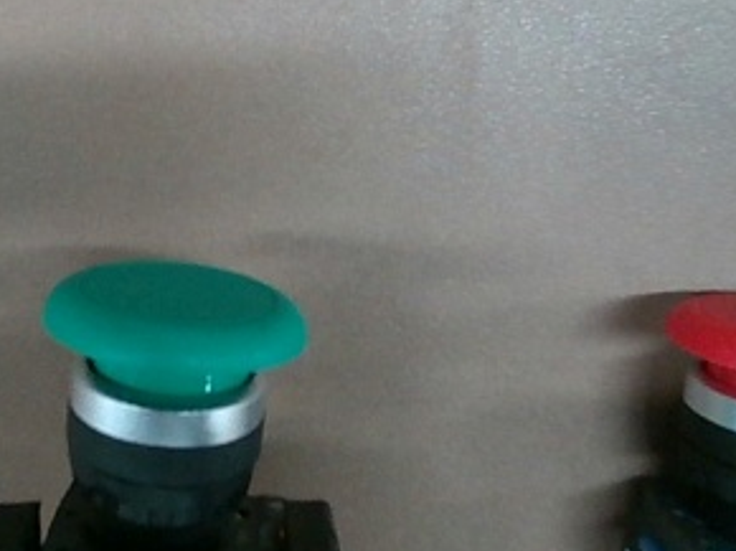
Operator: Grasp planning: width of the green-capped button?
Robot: about 37 millimeters
